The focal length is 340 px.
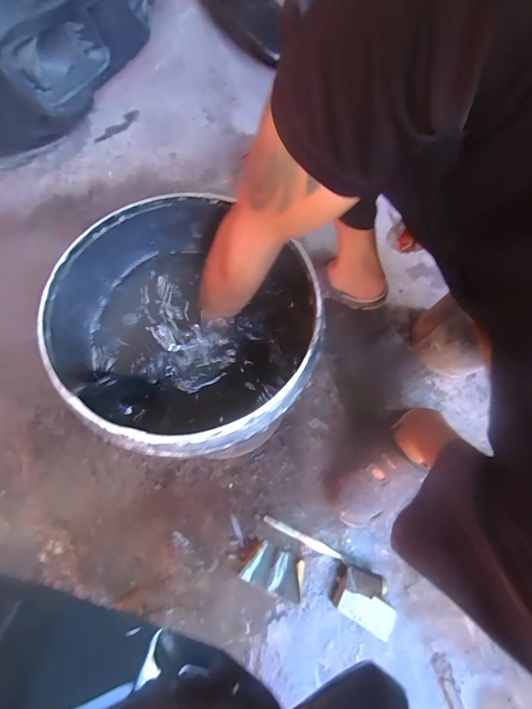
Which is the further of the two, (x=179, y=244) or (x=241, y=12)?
(x=241, y=12)

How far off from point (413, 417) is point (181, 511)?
46.6cm

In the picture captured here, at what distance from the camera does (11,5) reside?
0.67m

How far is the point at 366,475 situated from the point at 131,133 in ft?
3.39

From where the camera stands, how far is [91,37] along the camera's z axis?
2.879 feet

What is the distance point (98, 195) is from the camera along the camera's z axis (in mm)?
883

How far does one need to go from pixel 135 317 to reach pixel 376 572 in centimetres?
58.4

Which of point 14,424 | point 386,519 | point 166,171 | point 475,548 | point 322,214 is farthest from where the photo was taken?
point 166,171

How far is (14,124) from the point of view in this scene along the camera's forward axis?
0.82m

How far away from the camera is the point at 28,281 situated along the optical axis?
773 mm

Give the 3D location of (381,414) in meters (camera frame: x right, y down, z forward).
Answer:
(0.233, 0.121, 0.688)

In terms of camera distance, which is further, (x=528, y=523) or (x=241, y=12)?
(x=241, y=12)

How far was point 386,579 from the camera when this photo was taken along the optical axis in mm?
596

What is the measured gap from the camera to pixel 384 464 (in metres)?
0.61

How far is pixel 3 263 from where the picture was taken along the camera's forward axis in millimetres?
774

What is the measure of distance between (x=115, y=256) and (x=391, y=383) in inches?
22.35

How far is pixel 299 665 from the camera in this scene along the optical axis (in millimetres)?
541

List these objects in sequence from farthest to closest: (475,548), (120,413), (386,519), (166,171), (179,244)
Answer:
(166,171) > (386,519) > (179,244) > (120,413) > (475,548)

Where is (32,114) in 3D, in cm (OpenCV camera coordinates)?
(-55.4, -57.3, 83.6)

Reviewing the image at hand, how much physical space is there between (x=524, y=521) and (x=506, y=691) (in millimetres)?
506

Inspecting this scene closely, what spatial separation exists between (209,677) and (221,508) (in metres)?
0.38

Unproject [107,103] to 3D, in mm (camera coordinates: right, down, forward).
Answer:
(-443, -705, 980)

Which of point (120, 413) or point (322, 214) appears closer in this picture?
point (322, 214)
